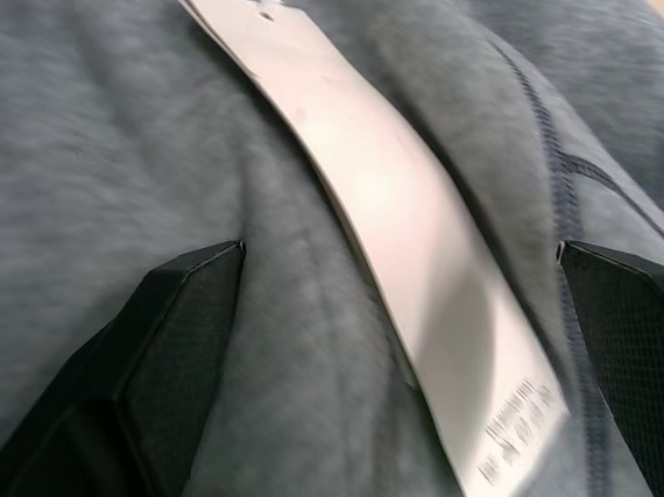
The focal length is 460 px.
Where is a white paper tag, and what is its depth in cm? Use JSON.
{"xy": [482, 369], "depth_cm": 10.1}
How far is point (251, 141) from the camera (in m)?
0.105
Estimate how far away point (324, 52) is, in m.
0.123
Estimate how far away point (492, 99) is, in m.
0.116
